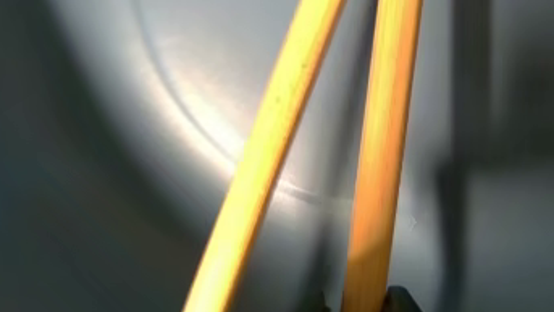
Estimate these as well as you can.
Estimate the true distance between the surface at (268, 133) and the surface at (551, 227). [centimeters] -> 7 centimeters
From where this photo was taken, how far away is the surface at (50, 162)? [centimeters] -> 13 centimeters
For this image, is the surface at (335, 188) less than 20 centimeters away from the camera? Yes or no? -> Yes
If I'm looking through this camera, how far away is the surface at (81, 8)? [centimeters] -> 13 centimeters
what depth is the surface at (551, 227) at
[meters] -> 0.11 meters
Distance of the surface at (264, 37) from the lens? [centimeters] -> 12 centimeters
